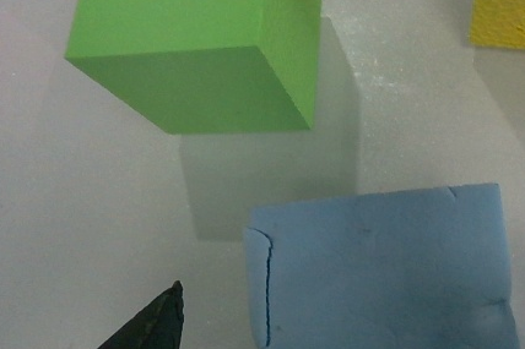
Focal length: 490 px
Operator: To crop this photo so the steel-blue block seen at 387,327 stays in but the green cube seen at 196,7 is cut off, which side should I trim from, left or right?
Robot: Left
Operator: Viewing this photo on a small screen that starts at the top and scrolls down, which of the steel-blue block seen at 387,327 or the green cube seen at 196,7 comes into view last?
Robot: The steel-blue block
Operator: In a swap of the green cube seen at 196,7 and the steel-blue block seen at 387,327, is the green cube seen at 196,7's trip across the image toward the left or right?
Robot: Right
